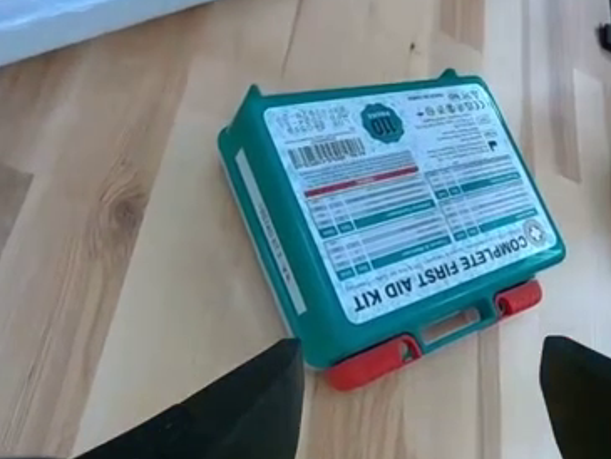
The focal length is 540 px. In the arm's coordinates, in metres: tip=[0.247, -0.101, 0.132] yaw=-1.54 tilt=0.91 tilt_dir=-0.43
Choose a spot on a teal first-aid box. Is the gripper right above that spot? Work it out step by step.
Teal first-aid box: pixel (405, 238)
Spot straight below the gripper: (232, 443)
Gap right in the picture ≈ 0.051 m
Gap up in the picture ≈ 0.082 m
Picture right, in the arm's axes = (cos(yaw), sin(yaw)) = (cos(-1.54), sin(-1.54)) = (0.031, -1.000)
Picture up, in the arm's axes = (-sin(yaw), cos(yaw)) = (1.000, 0.031)
Move = gap right × picture right + gap up × picture up = 0.051 × (0.031, -1.000) + 0.082 × (1.000, 0.031) = (0.084, -0.048) m
Goal = tip + move = (0.247, -0.101) + (0.084, -0.048) = (0.331, -0.149) m
Length of the move = √(0.084² + (-0.048)²) = 0.097 m
Lined up (within 0.02 m)? 0.097 ≥ 0.02, so no
